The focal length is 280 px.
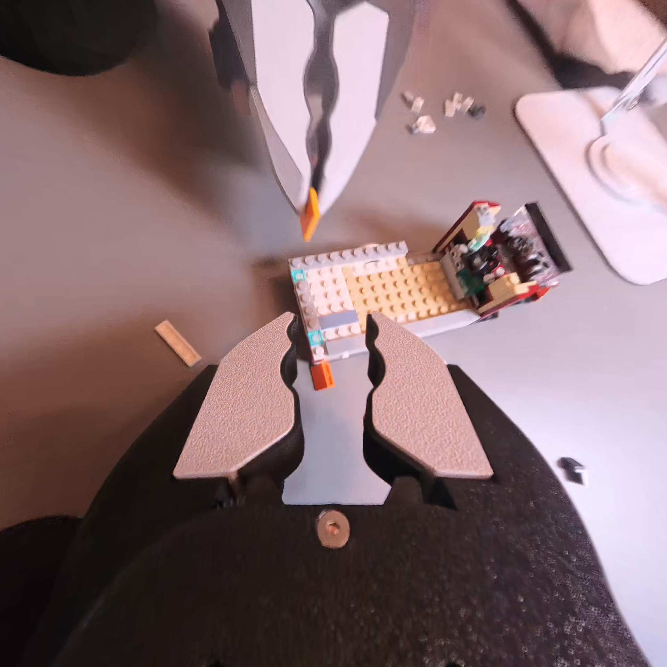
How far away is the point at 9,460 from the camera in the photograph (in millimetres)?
142

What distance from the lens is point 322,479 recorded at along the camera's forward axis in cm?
16.3

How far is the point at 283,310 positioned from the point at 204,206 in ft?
0.318

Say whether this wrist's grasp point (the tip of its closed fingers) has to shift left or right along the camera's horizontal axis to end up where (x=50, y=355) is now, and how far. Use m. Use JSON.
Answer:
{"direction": "left", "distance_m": 0.160}

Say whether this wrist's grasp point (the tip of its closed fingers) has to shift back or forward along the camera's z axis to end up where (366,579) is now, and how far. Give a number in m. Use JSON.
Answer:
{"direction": "back", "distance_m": 0.101}

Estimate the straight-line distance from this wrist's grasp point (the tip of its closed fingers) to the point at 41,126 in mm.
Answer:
255

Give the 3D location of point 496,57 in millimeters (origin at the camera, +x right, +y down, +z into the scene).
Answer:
(185, -313, 317)

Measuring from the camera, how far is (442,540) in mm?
48

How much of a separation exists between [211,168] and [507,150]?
27.5 cm

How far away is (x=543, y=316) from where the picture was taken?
0.222m

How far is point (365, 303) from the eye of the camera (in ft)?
0.582

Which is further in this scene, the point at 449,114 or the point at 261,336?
the point at 449,114

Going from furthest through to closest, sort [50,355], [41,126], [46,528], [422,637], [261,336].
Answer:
[41,126] > [50,355] > [46,528] > [261,336] > [422,637]

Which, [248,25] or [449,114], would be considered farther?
[449,114]

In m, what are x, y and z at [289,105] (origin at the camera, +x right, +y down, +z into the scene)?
(-0.020, -0.105, 0.129)

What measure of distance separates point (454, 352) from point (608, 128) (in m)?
0.327

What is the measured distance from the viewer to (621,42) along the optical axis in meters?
0.289

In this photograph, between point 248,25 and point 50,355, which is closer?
point 248,25

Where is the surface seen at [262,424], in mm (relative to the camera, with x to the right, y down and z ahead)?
(-19, 24, 73)

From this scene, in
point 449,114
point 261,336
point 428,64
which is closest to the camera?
point 261,336

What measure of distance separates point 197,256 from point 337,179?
0.353ft

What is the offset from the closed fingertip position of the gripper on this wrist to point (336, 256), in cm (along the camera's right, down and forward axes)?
(0.2, -4.1, 3.6)

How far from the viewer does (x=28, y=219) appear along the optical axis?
0.586 ft

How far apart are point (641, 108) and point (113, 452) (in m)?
0.616

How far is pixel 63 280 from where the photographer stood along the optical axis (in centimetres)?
17.1

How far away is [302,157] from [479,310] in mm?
137

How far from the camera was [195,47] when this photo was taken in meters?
0.245
